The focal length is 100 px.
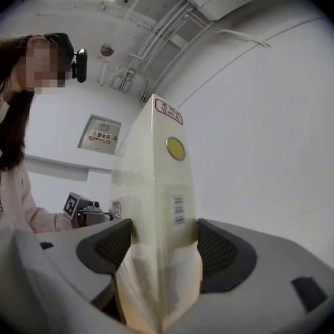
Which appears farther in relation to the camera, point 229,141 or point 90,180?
point 90,180

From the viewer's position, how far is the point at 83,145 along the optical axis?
0.953 metres

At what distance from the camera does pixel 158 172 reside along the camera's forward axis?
8.1 centimetres

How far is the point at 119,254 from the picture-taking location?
0.060m

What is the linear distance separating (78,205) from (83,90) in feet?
6.406

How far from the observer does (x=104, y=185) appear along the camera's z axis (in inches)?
38.87

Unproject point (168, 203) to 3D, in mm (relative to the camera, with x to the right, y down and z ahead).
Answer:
(1, 30, 78)

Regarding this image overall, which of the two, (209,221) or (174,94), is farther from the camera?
(174,94)

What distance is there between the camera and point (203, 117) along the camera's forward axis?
2.425 ft

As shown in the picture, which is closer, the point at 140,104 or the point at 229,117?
the point at 229,117

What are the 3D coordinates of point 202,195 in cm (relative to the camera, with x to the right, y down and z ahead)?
(24.3, 19.3, 64.0)

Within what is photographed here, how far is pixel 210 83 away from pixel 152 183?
3.508 ft

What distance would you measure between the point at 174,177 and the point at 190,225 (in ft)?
0.160

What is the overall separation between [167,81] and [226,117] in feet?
4.678

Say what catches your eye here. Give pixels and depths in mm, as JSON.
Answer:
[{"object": "labelled service panel", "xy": [103, 136], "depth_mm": 1128}]

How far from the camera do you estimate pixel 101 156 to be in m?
1.029

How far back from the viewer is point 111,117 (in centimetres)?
125.0

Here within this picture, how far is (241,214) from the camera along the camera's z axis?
1.373 ft
